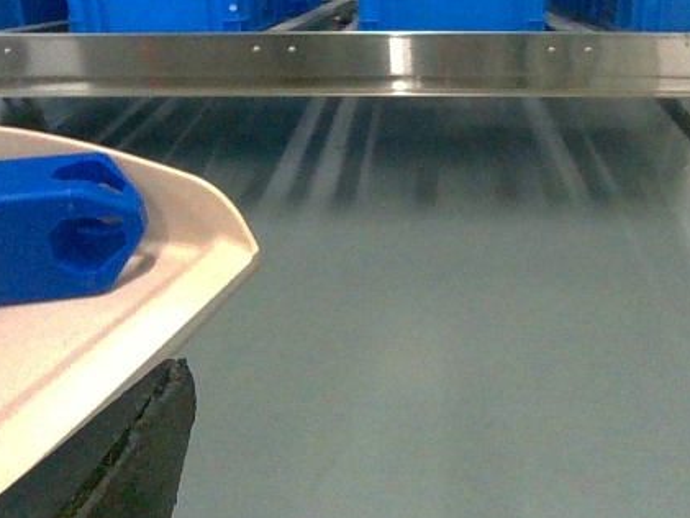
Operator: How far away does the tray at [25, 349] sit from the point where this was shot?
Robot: 23.6 centimetres.
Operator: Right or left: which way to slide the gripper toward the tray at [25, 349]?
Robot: Left.
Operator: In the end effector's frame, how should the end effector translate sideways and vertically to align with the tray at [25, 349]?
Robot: Left by 14.5 centimetres; down by 8.5 centimetres.
